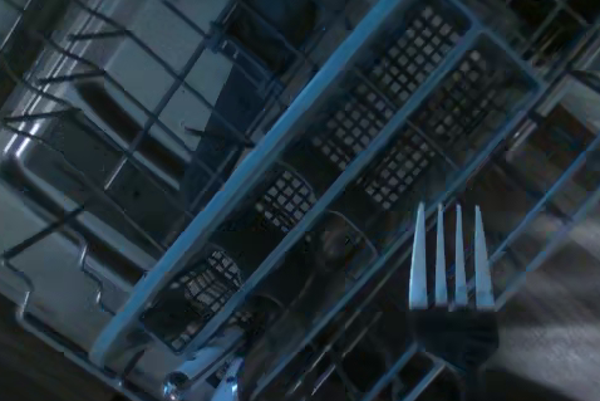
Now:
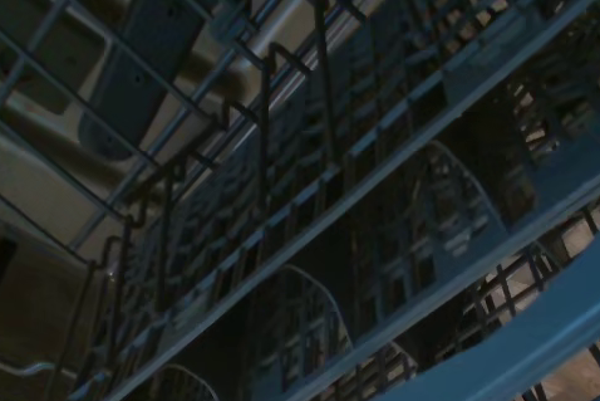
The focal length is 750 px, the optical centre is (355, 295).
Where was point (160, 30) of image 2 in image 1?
[231, 107]
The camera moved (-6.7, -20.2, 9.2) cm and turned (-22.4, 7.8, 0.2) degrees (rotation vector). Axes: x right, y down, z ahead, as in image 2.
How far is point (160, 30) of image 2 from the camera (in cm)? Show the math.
Same point in image 1: (231, 107)
Lens distortion: small
With the camera's turn undone = (231, 107) rotated by (22.4, -7.8, -0.2) degrees = (82, -275)
Disparity in y = -275 − 30 = -305 px
Pixels from centre = -275 − 295 = -570 px
Depth = (focal length × move down − pixels from centre × move ahead) ÷ disparity = (750 × (-20.2) − (-570) × 9.2) ÷ (-305) = (-15150 − (-5244)) ÷ (-305) = -9906 ÷ (-305) = 32.5 cm
